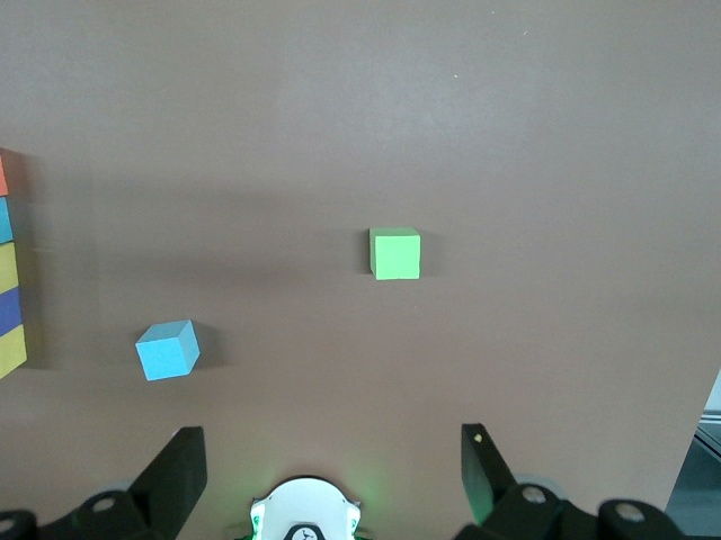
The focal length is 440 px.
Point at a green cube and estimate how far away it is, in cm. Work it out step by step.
Position in the image: (394, 246)
Endpoints: (371, 253), (419, 253)
Apparent span = 419 - 371 = 48 px
Actual span ≈ 6.4 cm
Depth = focal length · actual span / apparent span = 440 · 6.4 / 48 = 58.7 cm
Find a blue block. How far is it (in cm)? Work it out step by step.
Position in the image: (169, 351)
Endpoints: (163, 323), (171, 376)
Apparent span = √((171 - 163)² + (376 - 323)²) = 54 px
Actual span ≈ 7.9 cm
Depth = focal length · actual span / apparent span = 440 · 7.9 / 54 = 64.4 cm
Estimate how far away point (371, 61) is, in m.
0.56
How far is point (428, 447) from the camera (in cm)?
73.6
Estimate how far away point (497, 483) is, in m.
0.11
